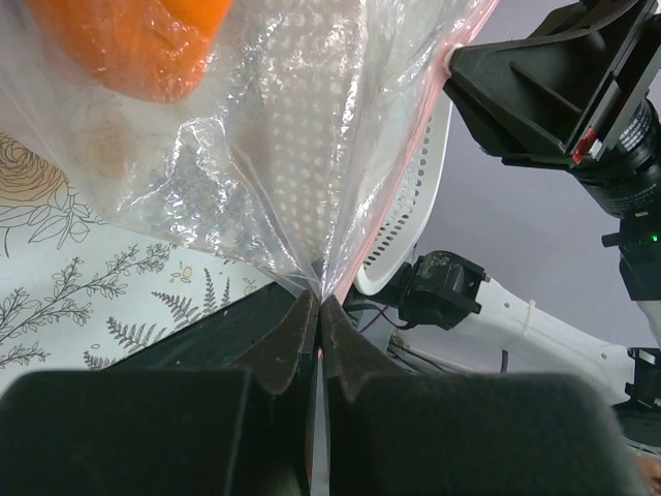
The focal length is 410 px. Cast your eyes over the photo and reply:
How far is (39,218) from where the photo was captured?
0.554 ft

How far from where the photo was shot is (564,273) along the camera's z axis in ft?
2.315

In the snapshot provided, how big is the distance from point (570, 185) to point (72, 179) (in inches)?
28.08

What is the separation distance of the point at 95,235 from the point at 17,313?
4.6 cm

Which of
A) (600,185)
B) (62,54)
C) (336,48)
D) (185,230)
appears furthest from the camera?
(600,185)

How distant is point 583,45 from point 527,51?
0.118 ft

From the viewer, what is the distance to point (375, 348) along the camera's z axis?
9.2cm

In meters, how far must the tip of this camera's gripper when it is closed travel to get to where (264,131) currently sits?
0.093

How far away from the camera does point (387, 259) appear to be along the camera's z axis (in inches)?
15.03

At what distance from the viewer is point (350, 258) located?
0.512ft

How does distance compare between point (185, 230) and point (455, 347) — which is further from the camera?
point (455, 347)

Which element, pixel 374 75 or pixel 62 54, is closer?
pixel 62 54

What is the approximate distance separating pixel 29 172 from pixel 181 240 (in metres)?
0.084

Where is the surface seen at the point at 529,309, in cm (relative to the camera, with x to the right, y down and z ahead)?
(24.1, 6.7, 46.9)

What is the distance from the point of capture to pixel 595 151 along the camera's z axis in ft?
0.711

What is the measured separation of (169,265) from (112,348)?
55 mm

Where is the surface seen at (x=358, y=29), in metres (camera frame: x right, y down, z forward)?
(0.016, -0.098, 0.178)

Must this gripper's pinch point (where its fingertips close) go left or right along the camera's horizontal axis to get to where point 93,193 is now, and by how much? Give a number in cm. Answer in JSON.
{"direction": "left", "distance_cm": 10.4}

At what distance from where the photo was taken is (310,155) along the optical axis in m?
0.186

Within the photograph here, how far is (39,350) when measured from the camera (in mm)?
182

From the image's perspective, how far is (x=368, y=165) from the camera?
17.3 centimetres

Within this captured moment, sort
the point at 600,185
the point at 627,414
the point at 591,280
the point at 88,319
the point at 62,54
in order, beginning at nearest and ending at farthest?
the point at 62,54, the point at 88,319, the point at 600,185, the point at 627,414, the point at 591,280

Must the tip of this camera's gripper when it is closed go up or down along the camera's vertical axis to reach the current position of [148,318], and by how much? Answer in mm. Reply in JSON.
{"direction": "down", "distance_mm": 21}

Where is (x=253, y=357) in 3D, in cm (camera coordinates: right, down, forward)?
(-1.5, 2.2, 8.6)

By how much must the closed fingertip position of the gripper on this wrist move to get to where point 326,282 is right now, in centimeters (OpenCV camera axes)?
(0.3, -0.7, -0.8)

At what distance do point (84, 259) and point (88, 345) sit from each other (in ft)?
0.151

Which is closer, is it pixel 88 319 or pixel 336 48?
pixel 336 48
